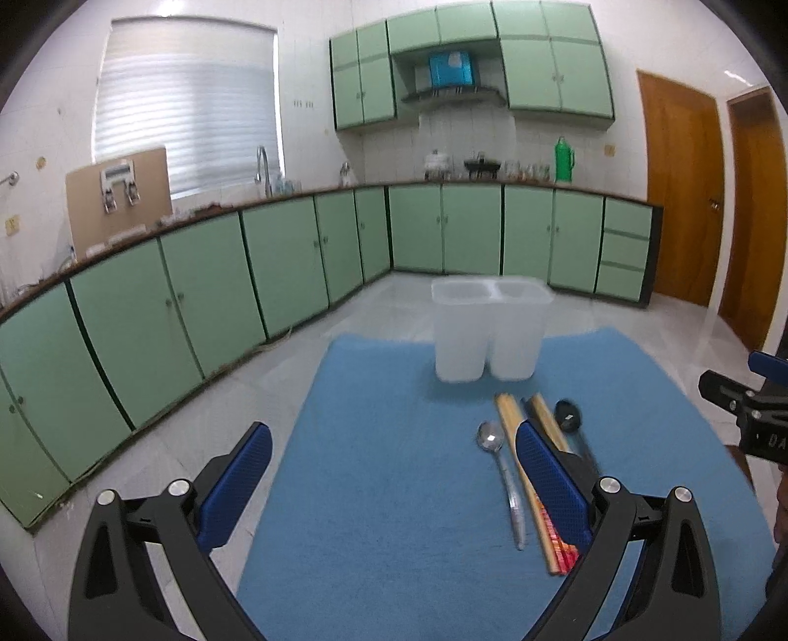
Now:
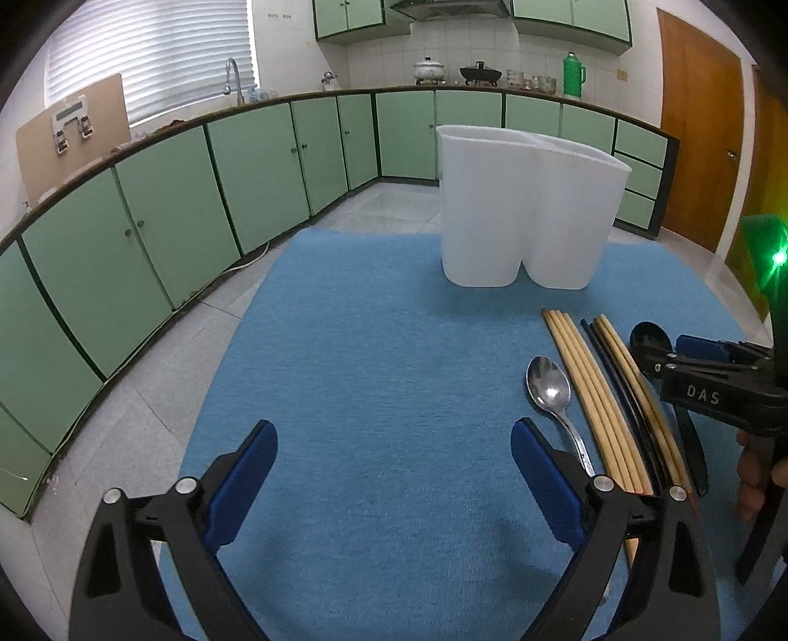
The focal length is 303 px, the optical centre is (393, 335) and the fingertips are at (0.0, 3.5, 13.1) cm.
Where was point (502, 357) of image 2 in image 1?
[465, 422]
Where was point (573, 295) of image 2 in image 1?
[520, 382]
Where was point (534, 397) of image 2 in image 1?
[480, 443]
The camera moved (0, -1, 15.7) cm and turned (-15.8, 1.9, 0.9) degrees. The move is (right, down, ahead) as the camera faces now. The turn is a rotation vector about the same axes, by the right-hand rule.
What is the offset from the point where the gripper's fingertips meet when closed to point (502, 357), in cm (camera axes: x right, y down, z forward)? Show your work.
In image 1: (465, 422)
Lens distortion: small
With the camera's turn undone = (465, 422) rotated by (15.8, -1.9, -0.9) degrees = (453, 335)
Shift in x = 453 − 502 = -49 px
Pixels from centre = 453 − 393 = 60 px
Depth = (focal length × move right − pixels from centre × move ahead) ÷ shift = (303 × 0 − 60 × 15.7) ÷ (-49) = (0 − 942) ÷ (-49) = -942 ÷ (-49) = 19.2 cm
Right of the camera ≈ 7.2 cm
Down from the camera ≈ 1.5 cm
Offset = (right, down, depth) − fingertips = (7.2, 1.5, 19.2) − (0.0, 3.5, 13.1) = (7.2, -2.0, 6.1) cm
Is that point where the fingertips would close? no
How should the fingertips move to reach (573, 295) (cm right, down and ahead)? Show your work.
In image 1: (520, 382)
Lens distortion: too large to triangulate
Depth ≈ 23.3 cm
Right of the camera ≈ 16.0 cm
Down from the camera ≈ -3.6 cm
Offset = (right, down, depth) − fingertips = (16.0, -3.6, 23.3) − (0.0, 3.5, 13.1) = (16.0, -7.1, 10.2) cm
Is that point where the fingertips would close? no
